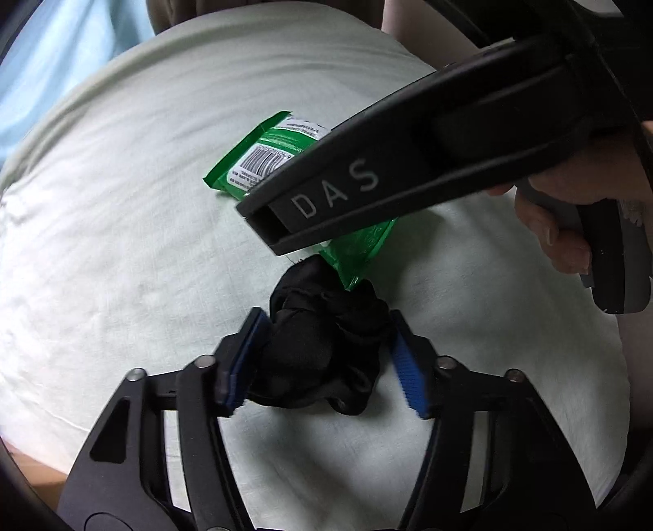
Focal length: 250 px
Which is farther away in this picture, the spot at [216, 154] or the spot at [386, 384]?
That's the spot at [216, 154].

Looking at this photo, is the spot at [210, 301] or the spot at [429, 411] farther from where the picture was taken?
The spot at [210, 301] is more distant.

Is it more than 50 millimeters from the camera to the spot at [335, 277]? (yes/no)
yes

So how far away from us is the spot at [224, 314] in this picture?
Approximately 120 millimeters.

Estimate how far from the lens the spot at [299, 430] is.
Roughly 101 millimeters from the viewpoint.

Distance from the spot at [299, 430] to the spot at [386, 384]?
I'd say 50 millimeters.

